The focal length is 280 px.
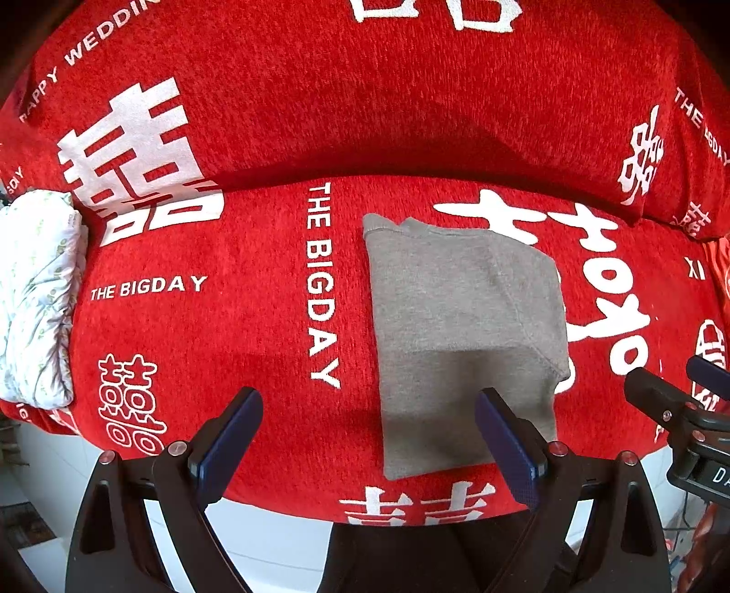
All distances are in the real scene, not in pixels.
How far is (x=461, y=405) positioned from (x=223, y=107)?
48.1 cm

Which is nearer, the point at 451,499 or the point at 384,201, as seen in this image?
the point at 451,499

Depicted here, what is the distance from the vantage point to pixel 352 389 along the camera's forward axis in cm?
32.4

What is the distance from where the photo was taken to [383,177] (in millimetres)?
414

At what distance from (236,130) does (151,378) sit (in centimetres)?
40.1

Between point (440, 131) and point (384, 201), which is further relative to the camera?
point (384, 201)

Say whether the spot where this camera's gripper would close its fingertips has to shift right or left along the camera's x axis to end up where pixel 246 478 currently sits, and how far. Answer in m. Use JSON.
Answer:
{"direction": "left", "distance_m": 0.171}

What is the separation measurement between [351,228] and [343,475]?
332 mm

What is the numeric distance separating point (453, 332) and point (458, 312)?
0.023m

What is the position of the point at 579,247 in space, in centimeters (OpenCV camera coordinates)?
(35.5, -10.4, 36.1)

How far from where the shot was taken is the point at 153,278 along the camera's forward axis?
0.387 m

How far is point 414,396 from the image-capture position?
0.271 meters

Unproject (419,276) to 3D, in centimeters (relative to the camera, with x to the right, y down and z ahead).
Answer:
(5.8, -3.7, 30.4)

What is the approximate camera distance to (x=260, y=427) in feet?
1.070

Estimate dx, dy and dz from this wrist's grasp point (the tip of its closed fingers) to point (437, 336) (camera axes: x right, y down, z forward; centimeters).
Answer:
(7.4, -0.8, 15.1)

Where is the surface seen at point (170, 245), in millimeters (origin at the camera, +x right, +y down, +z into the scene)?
(-351, -116, 408)

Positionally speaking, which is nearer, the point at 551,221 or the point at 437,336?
the point at 437,336

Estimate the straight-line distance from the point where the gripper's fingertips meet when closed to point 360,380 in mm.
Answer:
202

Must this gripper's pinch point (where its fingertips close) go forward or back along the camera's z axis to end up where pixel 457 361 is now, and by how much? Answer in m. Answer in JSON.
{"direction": "forward", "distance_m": 0.144}

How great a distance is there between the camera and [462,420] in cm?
26.3

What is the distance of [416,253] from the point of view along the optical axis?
1.042 feet

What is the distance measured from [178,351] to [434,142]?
48.0cm

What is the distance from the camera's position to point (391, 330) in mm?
294

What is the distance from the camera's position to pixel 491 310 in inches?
11.42

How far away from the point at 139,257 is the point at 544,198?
0.748 meters
